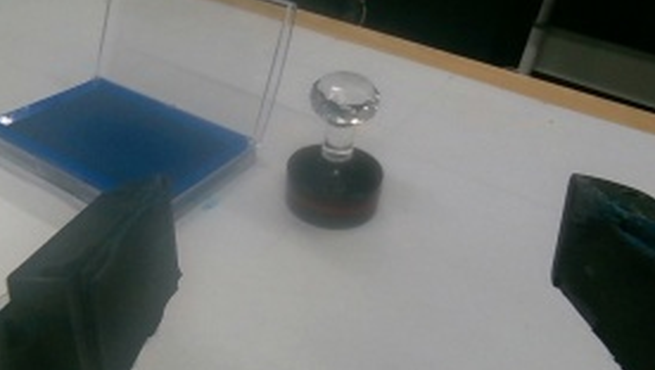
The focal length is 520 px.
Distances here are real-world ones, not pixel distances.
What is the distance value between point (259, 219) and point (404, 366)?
0.359 feet

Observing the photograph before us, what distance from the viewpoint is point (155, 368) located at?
19.8cm

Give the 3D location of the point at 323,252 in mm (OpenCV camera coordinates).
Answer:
(-2, 34, 260)

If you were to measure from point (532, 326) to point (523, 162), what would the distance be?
0.473ft

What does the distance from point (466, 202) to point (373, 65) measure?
0.195m

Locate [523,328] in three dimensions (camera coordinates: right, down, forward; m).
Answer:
(0.088, 0.065, 0.232)

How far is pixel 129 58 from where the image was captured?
0.348m

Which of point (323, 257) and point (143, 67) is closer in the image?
point (323, 257)

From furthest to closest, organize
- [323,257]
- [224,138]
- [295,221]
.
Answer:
[224,138], [295,221], [323,257]

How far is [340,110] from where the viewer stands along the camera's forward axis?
248 mm

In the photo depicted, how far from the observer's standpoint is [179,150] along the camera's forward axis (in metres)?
0.295

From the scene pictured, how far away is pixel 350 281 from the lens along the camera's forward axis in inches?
9.66

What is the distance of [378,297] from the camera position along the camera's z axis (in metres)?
0.239

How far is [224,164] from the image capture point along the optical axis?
288 millimetres

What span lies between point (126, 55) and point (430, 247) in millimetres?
238

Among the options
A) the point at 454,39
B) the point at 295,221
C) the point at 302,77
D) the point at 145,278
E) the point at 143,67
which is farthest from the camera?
the point at 454,39

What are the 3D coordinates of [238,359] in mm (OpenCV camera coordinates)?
(-35, 70, 205)

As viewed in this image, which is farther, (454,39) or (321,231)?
(454,39)

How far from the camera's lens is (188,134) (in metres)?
0.309

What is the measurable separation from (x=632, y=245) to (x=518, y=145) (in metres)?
0.304

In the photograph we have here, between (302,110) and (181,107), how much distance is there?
87 mm

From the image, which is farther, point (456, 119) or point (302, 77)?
point (302, 77)

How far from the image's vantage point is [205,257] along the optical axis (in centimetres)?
24.9
